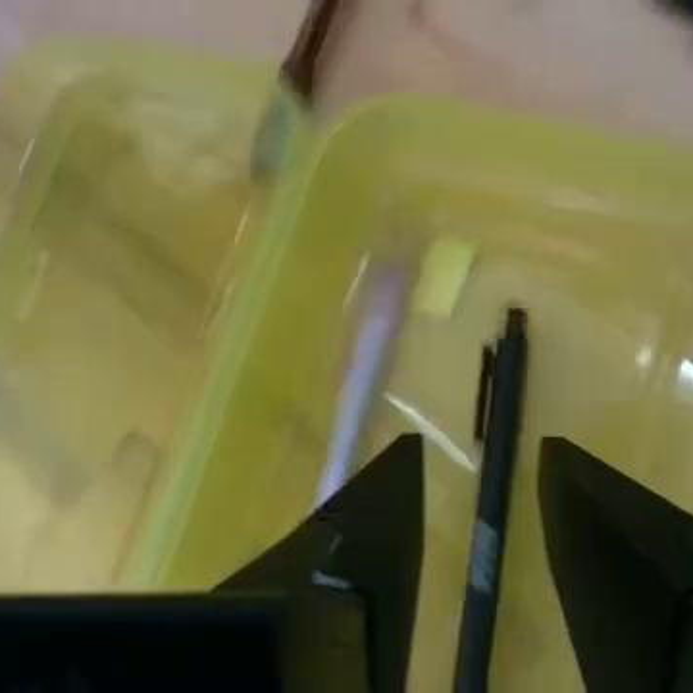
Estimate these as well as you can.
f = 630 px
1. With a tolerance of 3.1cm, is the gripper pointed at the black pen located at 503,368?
yes
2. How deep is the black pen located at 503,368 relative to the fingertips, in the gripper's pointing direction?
8.4cm in the pointing direction.
